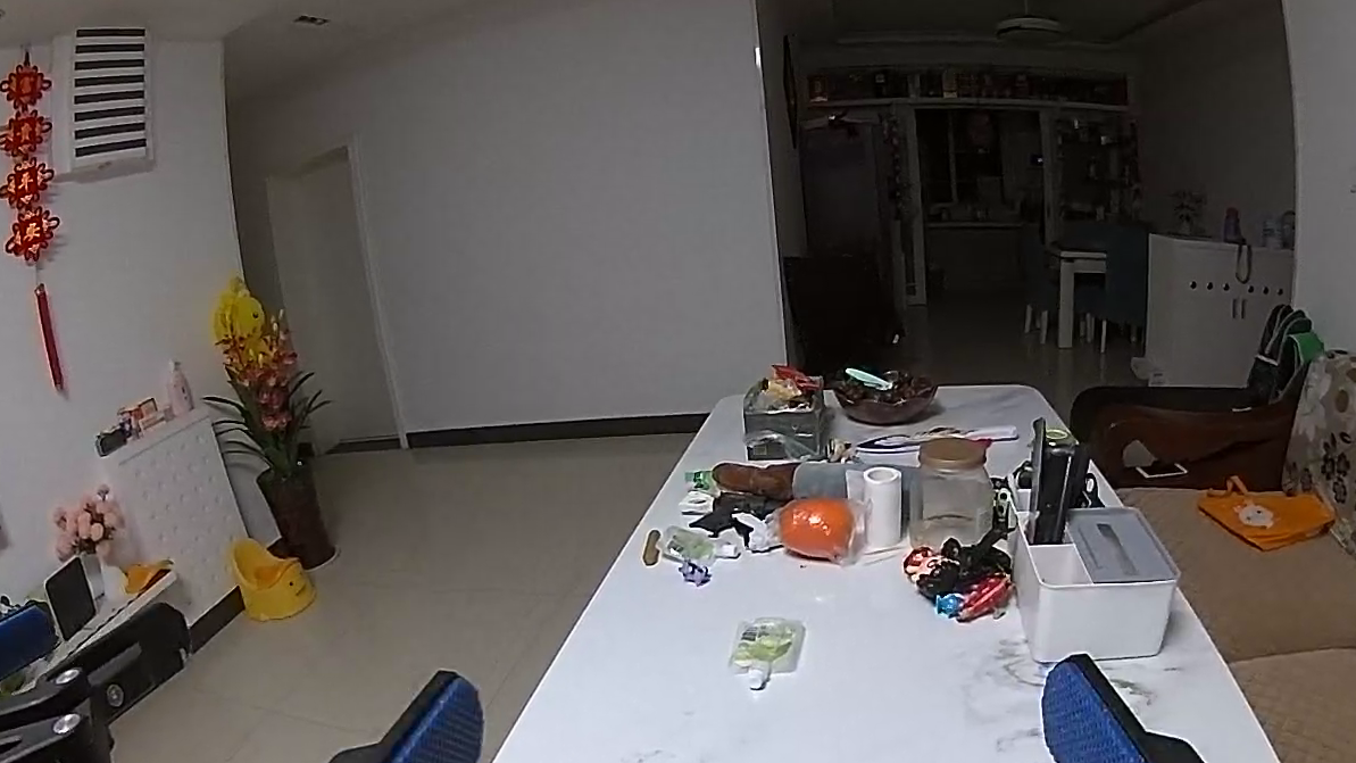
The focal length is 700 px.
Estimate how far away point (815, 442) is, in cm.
133.8
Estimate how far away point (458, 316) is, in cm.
359.4
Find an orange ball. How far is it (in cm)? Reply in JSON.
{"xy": [815, 524], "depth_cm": 94.7}
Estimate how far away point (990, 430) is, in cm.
137.1
